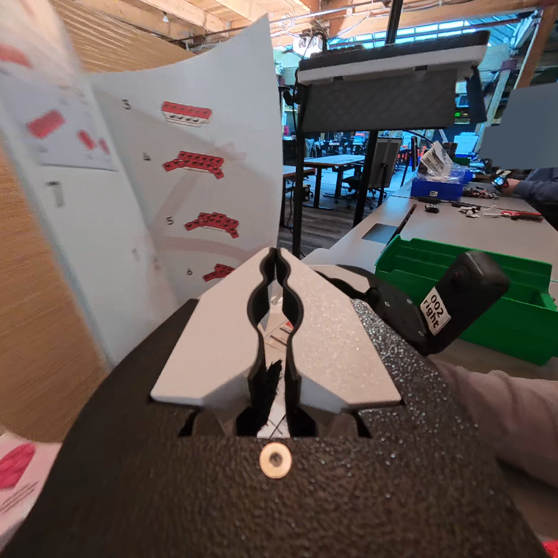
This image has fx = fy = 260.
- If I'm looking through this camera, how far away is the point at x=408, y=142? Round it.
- approx. 463 cm
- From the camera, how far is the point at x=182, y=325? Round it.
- approx. 8 cm
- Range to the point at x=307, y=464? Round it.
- approx. 5 cm
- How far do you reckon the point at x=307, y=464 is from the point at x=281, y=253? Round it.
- approx. 9 cm
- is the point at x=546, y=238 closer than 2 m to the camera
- yes
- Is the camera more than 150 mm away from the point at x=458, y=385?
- yes
